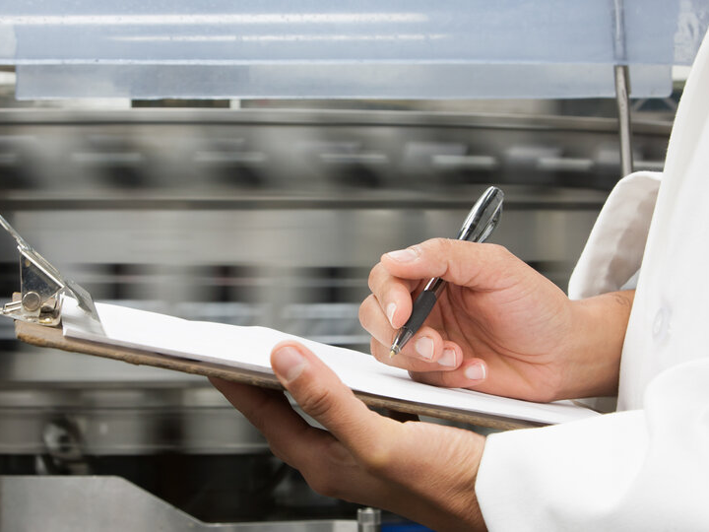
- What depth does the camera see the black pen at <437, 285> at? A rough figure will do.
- approx. 60 cm
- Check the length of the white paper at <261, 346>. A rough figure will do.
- approx. 27 cm
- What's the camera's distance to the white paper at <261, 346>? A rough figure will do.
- approx. 55 cm
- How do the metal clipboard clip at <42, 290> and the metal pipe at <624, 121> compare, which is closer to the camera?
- the metal clipboard clip
